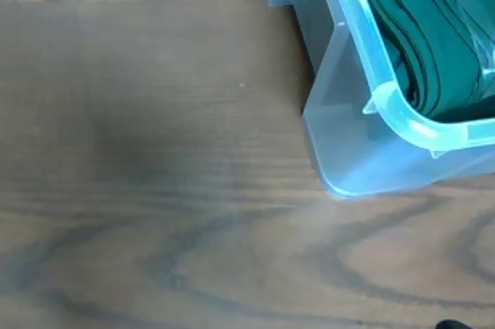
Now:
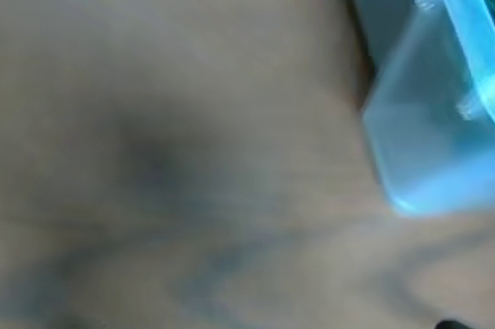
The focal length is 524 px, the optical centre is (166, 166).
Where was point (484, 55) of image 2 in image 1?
[377, 68]
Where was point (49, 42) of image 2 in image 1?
[31, 56]
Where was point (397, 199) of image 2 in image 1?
[332, 185]
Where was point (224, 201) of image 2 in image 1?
[186, 190]
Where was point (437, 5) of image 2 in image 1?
[347, 26]
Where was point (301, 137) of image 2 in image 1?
[252, 134]
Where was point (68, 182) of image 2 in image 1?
[51, 177]
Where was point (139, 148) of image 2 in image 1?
[112, 147]
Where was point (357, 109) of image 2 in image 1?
[300, 109]
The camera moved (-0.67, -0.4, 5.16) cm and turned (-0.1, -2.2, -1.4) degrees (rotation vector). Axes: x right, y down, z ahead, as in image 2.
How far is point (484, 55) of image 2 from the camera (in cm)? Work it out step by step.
Same point in image 1: (377, 68)
Lens distortion: small
With the camera's turn undone = (377, 68) rotated by (0.1, 2.2, 1.4) degrees = (403, 71)
Disparity in x = 403 - 484 = -81 px
Pixels from centre = 403 - 166 = 237 px
Depth = (focal length * move right - pixels from centre * move ahead) / disparity = (524 * (-0.67) - 237 * 5.16) / (-81) = (-351.08 - 1222.92) / (-81) = -1574 / (-81) = 19.4 cm
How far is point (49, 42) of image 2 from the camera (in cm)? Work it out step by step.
Same point in image 1: (31, 56)
Lens distortion: small
With the camera's turn undone = (31, 56) rotated by (0.1, 2.2, 1.4) degrees = (55, 53)
Disparity in y = 53 - 42 = 11 px
Pixels from centre = 53 - 166 = -113 px
Depth = (focal length * move down - pixels from centre * move ahead) / disparity = (524 * (-0.4) - (-113) * 5.16) / 11 = (-209.6 - (-583.08)) / 11 = 373.48 / 11 = 34.0 cm
